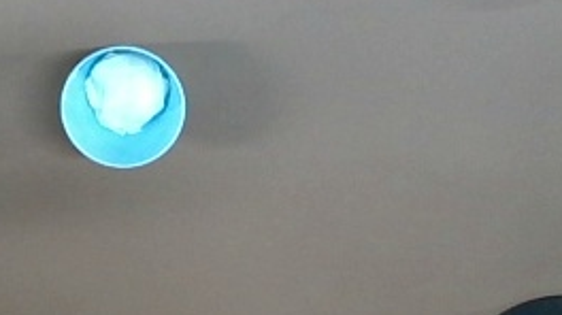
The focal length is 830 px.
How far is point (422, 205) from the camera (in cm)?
60.4
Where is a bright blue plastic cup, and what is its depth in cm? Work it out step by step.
Pixel: (96, 139)
Endpoints: (62, 106), (184, 106)
Span in pixels = 184 - 62 = 122 px
True span ≈ 8.4 cm
Distance = focal length * true span / span in pixels = 830 * 8.4 / 122 = 57.1 cm
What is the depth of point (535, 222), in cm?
60.6
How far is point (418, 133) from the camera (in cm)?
59.2
